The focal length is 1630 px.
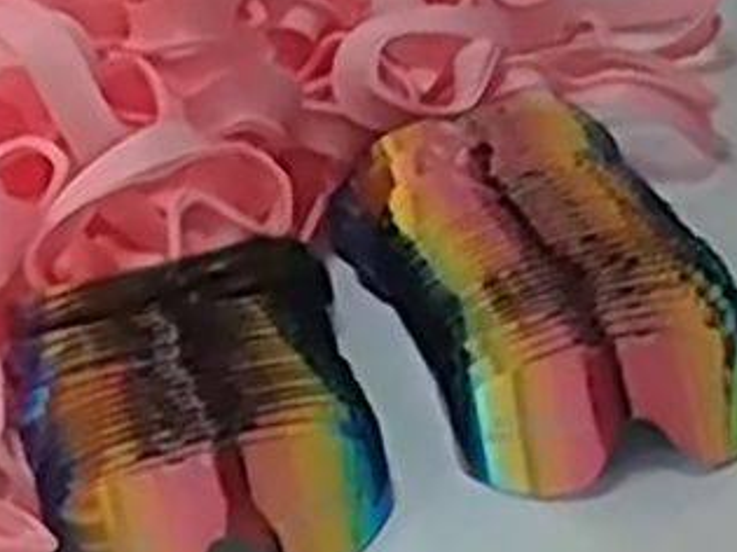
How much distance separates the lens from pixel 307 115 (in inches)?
29.80

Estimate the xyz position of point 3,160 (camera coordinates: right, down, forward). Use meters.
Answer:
(-0.158, -0.050, 0.709)

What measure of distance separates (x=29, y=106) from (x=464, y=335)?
0.212 m

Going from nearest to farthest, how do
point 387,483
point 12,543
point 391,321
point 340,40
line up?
point 12,543 → point 387,483 → point 391,321 → point 340,40

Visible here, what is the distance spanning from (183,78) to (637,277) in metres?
0.219

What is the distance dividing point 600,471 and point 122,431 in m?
0.179

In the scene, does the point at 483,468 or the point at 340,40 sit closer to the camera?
the point at 483,468

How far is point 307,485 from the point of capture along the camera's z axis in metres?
0.615

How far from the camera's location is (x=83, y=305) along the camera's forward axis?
0.652 metres

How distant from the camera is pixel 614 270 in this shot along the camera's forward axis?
0.645m

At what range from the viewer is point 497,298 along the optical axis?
2.192 ft

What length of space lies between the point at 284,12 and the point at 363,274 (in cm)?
13.6

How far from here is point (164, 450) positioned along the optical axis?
586mm

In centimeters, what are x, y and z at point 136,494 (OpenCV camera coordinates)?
(-8.3, 7.9, 59.0)

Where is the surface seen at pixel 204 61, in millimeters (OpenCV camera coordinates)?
(-72, -94, 715)

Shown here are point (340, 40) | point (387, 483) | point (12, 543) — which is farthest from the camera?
point (340, 40)

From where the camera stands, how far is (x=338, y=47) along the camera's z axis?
0.780m

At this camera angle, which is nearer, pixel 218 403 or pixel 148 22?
pixel 218 403

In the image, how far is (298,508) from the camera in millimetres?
618

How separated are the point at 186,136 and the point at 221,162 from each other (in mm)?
19

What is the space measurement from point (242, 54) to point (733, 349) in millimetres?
253

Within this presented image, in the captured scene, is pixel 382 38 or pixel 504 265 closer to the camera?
pixel 504 265

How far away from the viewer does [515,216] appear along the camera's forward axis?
0.698 metres
